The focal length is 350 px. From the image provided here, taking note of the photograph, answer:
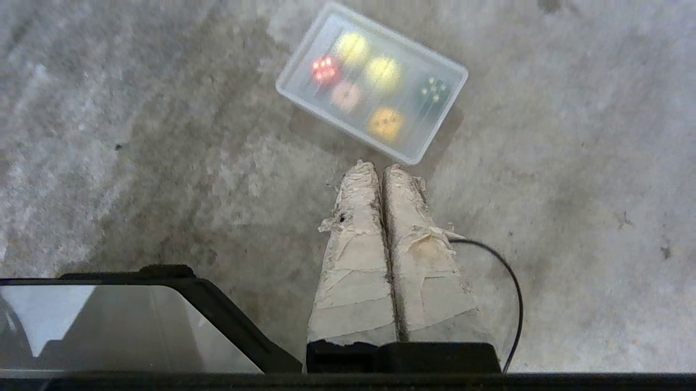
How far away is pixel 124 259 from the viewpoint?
24.74 inches

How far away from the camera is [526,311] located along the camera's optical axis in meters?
0.58

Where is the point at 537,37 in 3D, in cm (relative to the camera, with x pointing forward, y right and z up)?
(63.4, 34.6, 29.6)

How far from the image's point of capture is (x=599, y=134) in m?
0.61

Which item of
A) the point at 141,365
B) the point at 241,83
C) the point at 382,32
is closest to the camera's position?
the point at 141,365

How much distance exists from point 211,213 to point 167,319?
0.938 feet

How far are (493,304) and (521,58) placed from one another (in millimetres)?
442

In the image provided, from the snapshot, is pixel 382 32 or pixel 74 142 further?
pixel 74 142

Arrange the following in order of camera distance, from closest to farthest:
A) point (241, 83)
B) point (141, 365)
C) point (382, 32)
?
point (141, 365) < point (382, 32) < point (241, 83)

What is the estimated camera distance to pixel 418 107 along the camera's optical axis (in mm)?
567

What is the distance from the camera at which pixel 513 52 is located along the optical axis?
0.63m

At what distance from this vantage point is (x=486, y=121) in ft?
2.03

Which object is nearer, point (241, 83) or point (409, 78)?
point (409, 78)

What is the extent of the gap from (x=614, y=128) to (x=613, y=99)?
0.181ft

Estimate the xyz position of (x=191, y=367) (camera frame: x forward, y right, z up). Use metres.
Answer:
(0.363, -0.165, -0.177)

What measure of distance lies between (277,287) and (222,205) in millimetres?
177

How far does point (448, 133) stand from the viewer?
24.44 inches

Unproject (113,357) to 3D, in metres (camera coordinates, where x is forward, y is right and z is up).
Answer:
(0.367, -0.249, -0.169)

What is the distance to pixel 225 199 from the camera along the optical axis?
2.067 ft

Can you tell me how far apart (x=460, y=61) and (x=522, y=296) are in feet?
1.41

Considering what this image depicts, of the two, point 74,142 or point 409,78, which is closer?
point 409,78

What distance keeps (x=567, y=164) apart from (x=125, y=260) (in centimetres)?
80.5

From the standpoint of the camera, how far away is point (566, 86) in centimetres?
62.1
